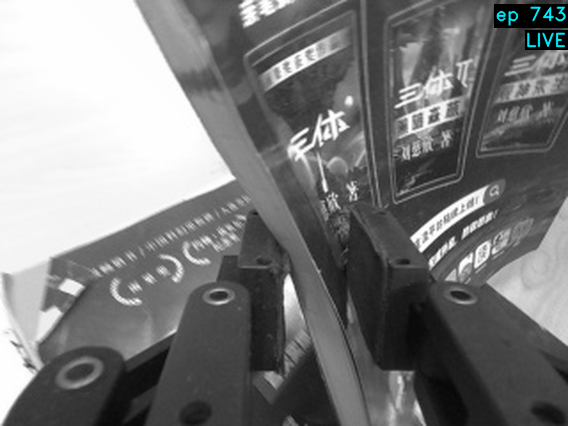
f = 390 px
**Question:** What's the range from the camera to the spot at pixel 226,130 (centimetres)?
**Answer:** 7.7

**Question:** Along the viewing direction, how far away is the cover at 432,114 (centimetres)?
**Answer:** 11.1

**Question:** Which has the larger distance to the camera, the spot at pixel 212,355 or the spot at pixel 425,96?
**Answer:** spot at pixel 425,96

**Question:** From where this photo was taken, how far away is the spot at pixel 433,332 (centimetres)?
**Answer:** 6.7

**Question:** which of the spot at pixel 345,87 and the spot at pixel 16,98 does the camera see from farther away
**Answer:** spot at pixel 16,98

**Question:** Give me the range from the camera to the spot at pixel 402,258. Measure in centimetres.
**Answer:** 7.6

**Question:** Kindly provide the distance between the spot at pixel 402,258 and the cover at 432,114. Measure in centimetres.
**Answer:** 5.4

